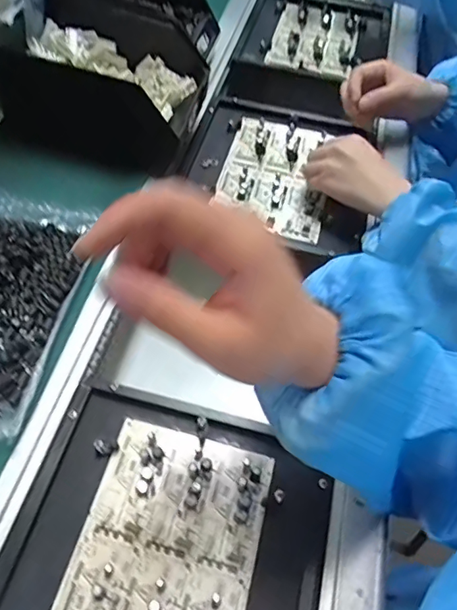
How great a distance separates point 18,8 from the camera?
0.57m

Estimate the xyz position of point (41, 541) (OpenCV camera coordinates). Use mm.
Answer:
(-146, 185, 373)

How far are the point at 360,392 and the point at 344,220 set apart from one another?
37.2 centimetres

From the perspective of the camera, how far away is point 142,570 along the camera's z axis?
1.196 ft

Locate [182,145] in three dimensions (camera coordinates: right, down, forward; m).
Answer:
(-0.054, -0.187, 0.595)

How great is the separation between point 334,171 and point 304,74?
0.30m

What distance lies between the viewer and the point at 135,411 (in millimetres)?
441

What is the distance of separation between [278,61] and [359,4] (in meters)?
0.24

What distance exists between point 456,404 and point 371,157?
1.045ft

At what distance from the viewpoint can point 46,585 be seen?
1.162 feet

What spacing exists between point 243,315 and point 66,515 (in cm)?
26.4

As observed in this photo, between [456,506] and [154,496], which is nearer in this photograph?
[456,506]

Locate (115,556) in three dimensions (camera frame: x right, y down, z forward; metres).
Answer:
(-0.087, 0.193, 0.368)

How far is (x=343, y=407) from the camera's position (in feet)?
0.80

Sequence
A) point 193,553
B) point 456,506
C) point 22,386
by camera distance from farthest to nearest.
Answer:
point 22,386
point 193,553
point 456,506

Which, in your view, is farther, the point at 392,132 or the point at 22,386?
the point at 392,132

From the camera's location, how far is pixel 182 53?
624 mm

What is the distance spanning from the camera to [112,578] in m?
0.36

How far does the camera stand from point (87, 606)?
0.35 meters

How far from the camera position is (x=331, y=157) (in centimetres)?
55.1

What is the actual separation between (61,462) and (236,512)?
15.2 cm

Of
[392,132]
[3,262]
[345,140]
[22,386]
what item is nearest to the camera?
[22,386]

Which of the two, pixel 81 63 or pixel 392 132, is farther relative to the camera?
pixel 392 132
